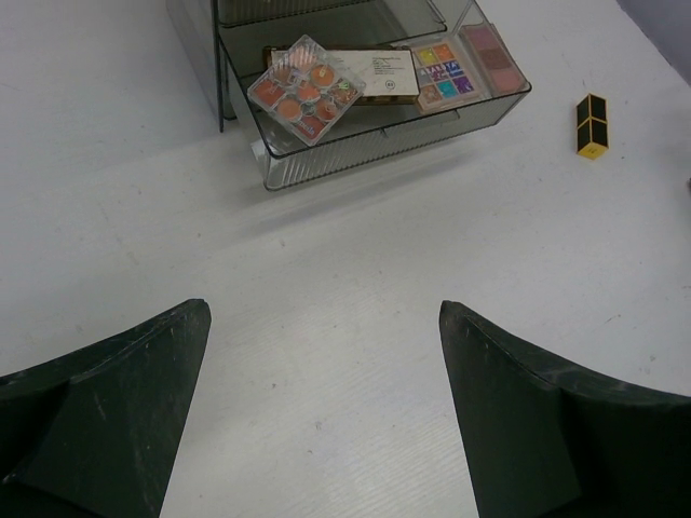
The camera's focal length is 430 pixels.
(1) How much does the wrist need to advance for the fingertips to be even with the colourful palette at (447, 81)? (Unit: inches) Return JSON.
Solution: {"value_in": 12}
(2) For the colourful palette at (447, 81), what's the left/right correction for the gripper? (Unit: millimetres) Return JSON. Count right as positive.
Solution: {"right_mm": 106}
